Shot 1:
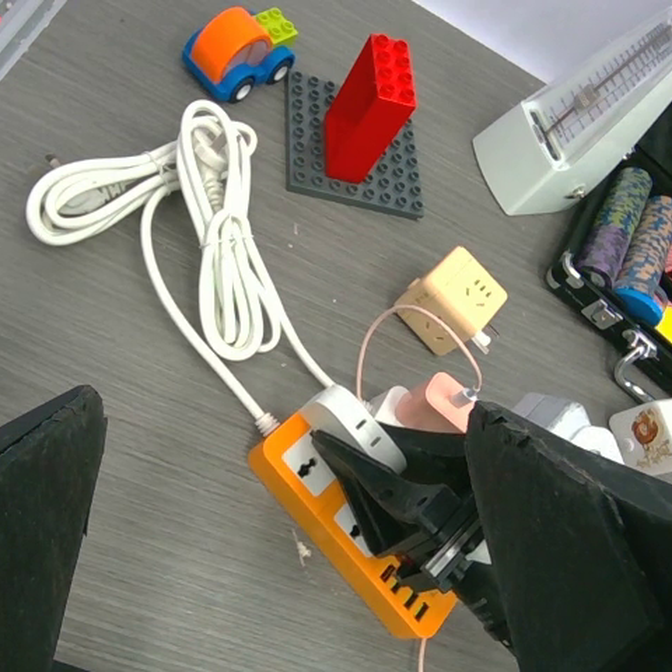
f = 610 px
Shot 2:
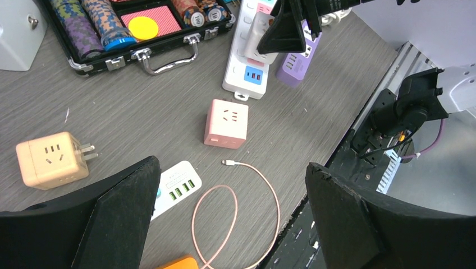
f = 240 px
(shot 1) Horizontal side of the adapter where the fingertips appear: left
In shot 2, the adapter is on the left.
